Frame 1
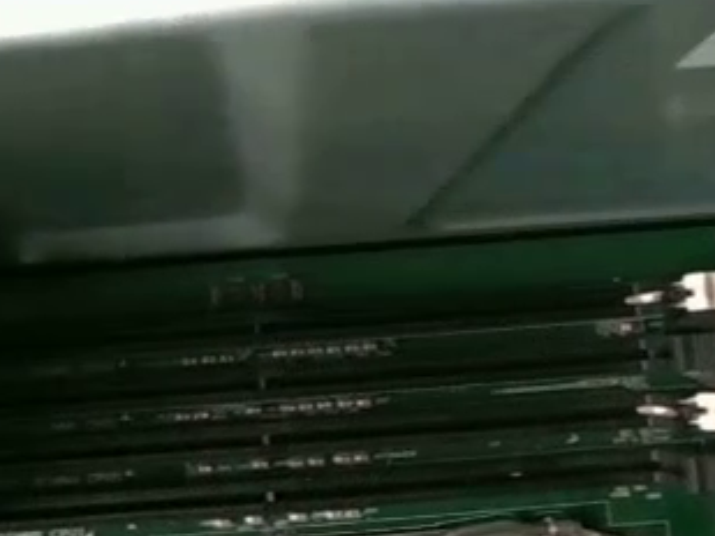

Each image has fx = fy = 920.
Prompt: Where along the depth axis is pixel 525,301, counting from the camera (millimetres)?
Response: 177 mm

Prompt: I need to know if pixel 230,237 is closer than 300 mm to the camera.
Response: yes

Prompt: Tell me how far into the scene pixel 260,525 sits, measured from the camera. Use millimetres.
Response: 169 mm

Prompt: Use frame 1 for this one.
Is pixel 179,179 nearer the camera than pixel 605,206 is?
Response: yes

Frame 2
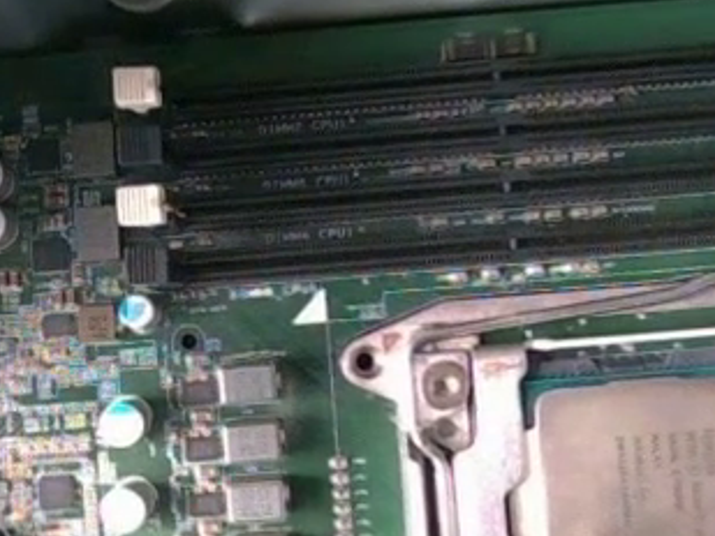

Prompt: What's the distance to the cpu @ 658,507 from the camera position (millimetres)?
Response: 161 mm

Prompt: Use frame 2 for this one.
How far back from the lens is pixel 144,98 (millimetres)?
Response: 150 mm

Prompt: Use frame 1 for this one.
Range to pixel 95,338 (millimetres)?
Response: 169 mm

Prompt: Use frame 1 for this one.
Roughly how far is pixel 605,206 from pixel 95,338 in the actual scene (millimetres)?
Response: 94 mm

